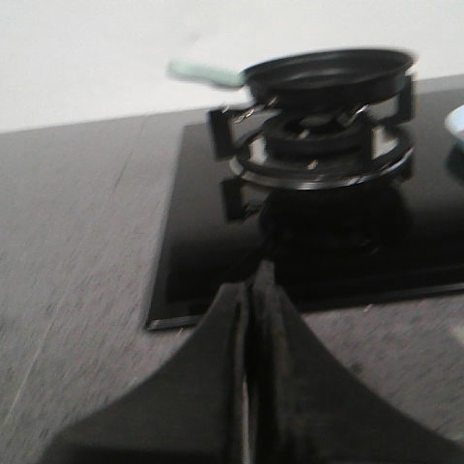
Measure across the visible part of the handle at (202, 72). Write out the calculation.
True size ≈ 6.3 cm
Edge pixels: (167, 66), (244, 81)
Size in pixels = sqrt((244 - 167)^2 + (81 - 66)^2) = 78 px
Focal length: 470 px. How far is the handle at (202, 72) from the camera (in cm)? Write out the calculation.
Distance from the camera = focal length * true size / size in pixels = 470 * 6.3 / 78 = 38.0 cm
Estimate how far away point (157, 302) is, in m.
0.29
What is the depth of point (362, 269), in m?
0.30
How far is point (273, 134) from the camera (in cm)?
44.6
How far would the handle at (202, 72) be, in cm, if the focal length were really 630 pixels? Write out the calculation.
Distance from the camera = focal length * true size / size in pixels = 630 * 6.3 / 78 = 50.9 cm
